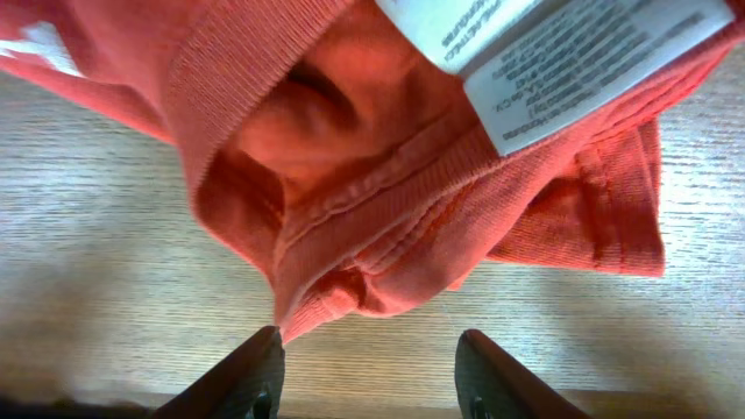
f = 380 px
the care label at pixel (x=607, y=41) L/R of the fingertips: Right.
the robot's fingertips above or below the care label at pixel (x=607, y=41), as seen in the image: Below.
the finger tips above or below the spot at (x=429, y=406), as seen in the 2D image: Above.
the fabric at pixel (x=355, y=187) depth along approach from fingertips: 1.9 cm.
